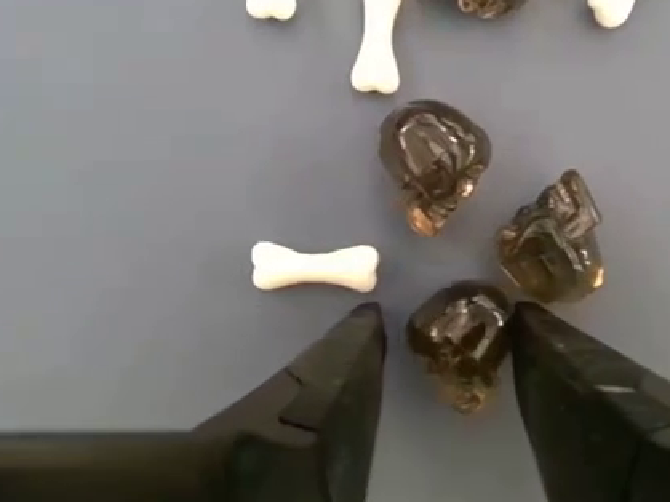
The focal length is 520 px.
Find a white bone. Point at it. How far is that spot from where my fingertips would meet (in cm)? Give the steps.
Where the fingertips would meet: pixel (448, 332), depth ≈ 10.9 cm
White bone: pixel (344, 267), depth ≈ 10.3 cm
Ahead = object depth - fingertip depth = 10.3 - 10.9 = -0.6 cm
Right of the fingertips ≈ -2.1 cm
Down from the fingertips ≈ -1.4 cm
Distance = √(ahead² + right² + down²) = √((-0.6)² + (-2.1)² + (-1.4)²) = 2.6 cm
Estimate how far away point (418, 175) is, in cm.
9.5
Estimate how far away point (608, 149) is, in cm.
10.8
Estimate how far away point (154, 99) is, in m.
0.103
